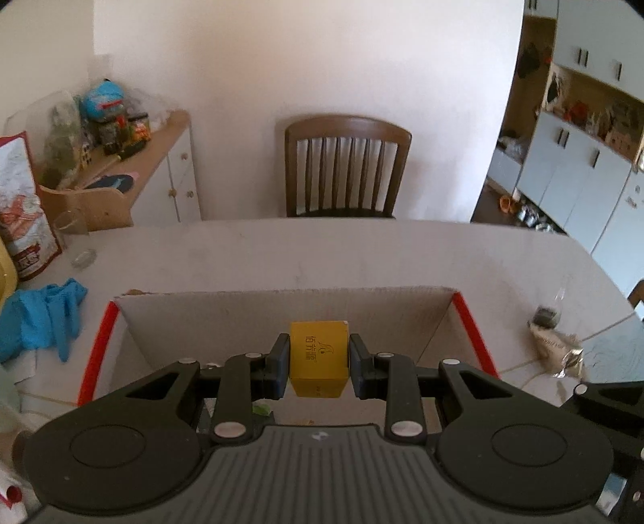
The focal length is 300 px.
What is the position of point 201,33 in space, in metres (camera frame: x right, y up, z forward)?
(-0.362, 0.731, 0.673)

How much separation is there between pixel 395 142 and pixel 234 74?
58.9cm

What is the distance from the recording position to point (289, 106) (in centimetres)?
90.9

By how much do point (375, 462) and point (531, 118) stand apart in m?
3.186

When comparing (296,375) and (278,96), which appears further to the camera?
(278,96)

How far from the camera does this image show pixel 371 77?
87.4 cm

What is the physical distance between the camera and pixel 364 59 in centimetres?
82.8

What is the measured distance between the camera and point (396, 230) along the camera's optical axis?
18.53 inches

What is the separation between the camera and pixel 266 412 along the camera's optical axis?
229 millimetres

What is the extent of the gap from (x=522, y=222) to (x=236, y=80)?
93.17 inches

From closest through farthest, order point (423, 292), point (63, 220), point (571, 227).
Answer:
point (423, 292), point (63, 220), point (571, 227)

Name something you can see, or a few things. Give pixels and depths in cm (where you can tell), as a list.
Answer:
- crumpled wrapper (556,343): 26.9 cm
- snack bag (24,210)
- cluttered sideboard (161,161): 61.1 cm
- blue cloth (44,315)
- glass (77,242)
- small yellow box (319,351): 12.6 cm

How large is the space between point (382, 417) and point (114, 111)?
3.147 ft

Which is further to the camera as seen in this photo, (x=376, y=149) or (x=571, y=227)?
(x=571, y=227)

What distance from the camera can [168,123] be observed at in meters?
0.799

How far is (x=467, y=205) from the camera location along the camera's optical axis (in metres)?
1.330

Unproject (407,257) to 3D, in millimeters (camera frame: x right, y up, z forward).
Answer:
(129, 15, 422)

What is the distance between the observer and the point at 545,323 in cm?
30.9
